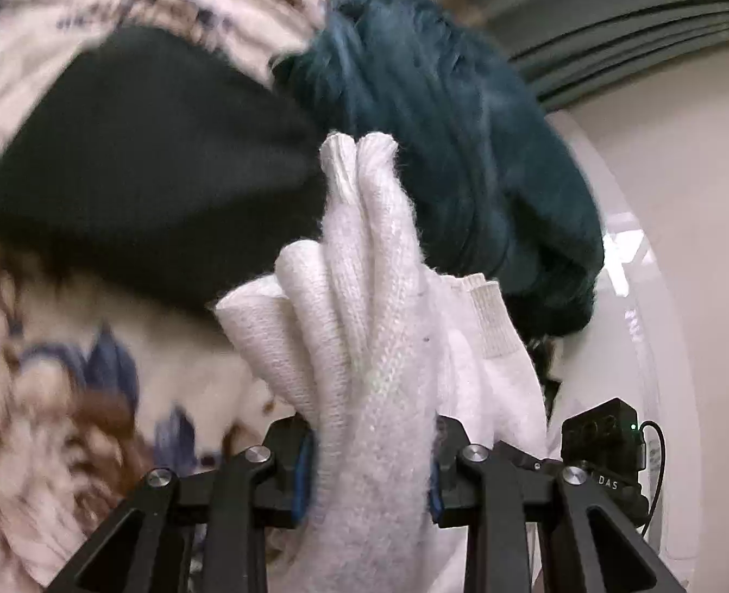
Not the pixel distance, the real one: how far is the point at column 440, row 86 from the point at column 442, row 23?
Roughly 375 millimetres in a straight line.

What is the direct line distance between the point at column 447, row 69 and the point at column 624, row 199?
About 755 millimetres, straight-line.

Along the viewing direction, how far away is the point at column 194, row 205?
The camera is 206 millimetres from the point at column 194, row 205.

